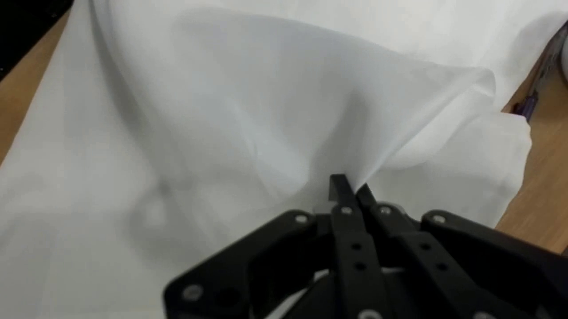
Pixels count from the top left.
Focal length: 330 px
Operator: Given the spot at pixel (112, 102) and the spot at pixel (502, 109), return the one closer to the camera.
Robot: The spot at pixel (112, 102)
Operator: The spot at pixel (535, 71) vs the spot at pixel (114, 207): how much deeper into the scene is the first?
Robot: Around 4.2 cm
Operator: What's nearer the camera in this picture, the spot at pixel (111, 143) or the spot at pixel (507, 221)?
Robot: The spot at pixel (111, 143)
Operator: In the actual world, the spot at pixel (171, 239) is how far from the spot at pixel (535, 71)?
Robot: Around 36.7 cm
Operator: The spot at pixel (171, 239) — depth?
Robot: Around 27.0 cm
